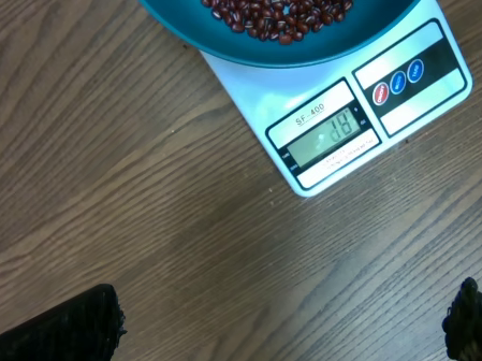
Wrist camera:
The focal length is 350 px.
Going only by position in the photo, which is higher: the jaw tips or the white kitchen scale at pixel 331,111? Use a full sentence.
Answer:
The white kitchen scale at pixel 331,111 is higher in the photo.
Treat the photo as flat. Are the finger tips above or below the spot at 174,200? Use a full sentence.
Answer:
The finger tips appear below the spot at 174,200 in the photo.
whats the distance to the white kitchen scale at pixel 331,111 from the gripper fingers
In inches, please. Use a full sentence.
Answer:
The gap between the jaw tips and the white kitchen scale at pixel 331,111 is about 7.0 in.
